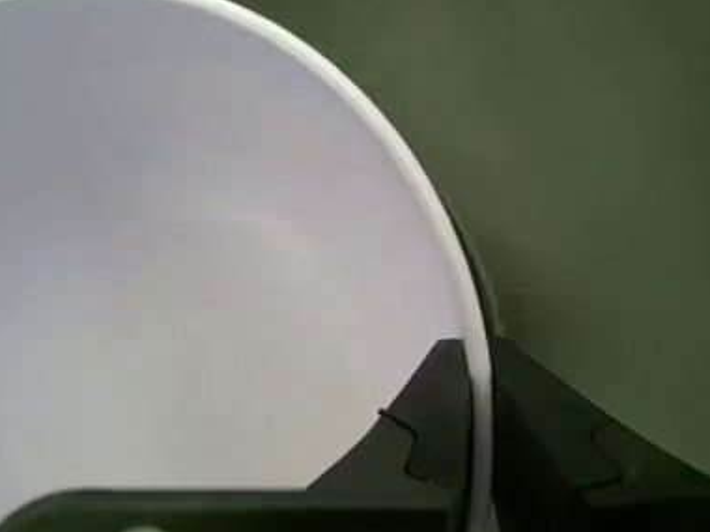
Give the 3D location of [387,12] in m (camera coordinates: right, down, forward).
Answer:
(0.014, -0.109, 0.257)

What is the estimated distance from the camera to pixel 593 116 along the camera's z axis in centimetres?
24.1

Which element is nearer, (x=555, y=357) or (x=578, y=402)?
(x=578, y=402)

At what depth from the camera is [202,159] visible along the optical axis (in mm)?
141

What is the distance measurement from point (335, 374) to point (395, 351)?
18 mm

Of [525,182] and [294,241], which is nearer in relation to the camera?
[294,241]

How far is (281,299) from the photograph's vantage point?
0.482 ft

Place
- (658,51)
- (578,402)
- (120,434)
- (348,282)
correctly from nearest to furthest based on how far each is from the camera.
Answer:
(578,402), (348,282), (120,434), (658,51)

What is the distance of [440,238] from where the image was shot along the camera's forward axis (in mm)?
98

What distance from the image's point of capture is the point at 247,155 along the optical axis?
0.136 meters

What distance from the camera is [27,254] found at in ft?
0.506

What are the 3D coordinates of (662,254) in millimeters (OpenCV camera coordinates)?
(126, -5, 236)

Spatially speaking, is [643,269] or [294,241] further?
[643,269]

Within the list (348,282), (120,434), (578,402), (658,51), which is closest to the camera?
(578,402)

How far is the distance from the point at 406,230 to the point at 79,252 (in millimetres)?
86

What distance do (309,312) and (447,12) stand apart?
0.553 feet

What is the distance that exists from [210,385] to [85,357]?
3.3 centimetres

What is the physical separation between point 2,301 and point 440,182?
16.3 cm

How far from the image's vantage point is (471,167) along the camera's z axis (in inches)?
9.87

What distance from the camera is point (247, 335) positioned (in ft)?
0.494

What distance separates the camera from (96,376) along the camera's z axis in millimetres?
158

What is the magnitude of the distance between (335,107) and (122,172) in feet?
0.202

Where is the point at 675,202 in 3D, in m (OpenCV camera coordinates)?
(0.131, -0.026, 0.234)
